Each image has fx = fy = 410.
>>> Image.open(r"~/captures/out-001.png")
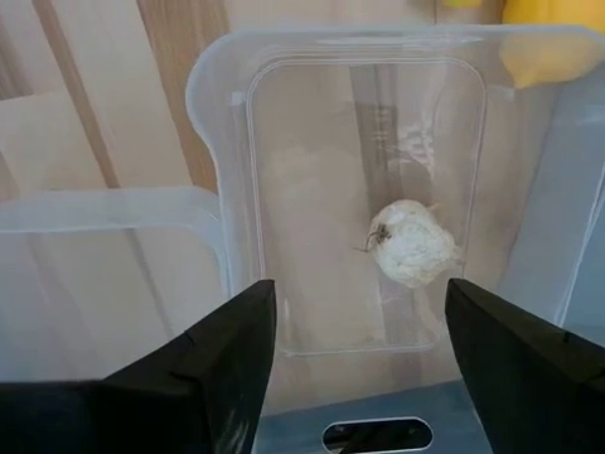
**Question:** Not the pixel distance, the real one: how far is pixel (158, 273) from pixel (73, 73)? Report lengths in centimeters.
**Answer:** Around 11.0 cm, point to point.

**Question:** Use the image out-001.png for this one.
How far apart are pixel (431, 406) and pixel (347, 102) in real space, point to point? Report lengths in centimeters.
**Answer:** Close to 18.5 cm.

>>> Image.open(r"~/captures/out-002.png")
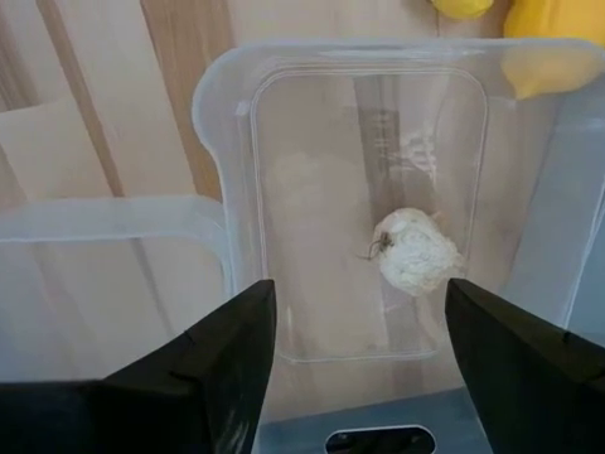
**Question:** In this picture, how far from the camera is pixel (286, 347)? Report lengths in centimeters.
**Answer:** Roughly 26.0 cm from the viewpoint.

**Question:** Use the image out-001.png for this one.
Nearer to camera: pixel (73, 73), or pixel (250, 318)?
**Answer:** Pretty sure it's pixel (250, 318).

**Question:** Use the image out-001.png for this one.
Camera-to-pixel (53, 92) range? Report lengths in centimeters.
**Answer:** 19.8 cm or so.

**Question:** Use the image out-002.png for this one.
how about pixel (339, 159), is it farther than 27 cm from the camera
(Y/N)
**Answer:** N

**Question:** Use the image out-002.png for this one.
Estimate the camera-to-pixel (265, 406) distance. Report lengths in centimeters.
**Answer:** Close to 27.8 cm.

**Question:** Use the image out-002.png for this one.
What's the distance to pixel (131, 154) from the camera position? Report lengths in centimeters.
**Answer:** Estimated at 21.1 cm.

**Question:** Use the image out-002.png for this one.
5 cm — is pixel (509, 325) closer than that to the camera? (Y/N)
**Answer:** N

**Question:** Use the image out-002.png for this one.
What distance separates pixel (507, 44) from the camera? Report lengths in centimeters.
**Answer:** 12.2 cm from the camera.

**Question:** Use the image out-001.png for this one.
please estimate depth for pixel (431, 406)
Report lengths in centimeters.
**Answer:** Approximately 24.2 cm.

